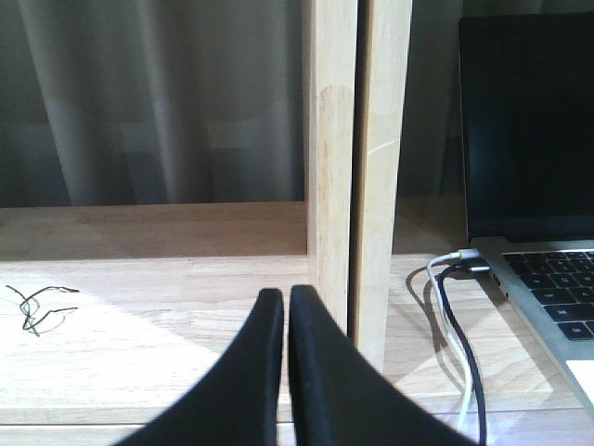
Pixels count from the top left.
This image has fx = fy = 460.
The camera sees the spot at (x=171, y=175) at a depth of 0.63 m.
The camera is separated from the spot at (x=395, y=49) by 0.21 m.
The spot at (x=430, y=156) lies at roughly 0.60 m from the camera.
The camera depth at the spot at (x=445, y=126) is 0.59 m.
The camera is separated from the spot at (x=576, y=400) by 0.30 m.
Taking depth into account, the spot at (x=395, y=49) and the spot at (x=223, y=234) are 0.33 m apart.
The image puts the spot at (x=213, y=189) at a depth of 0.64 m.
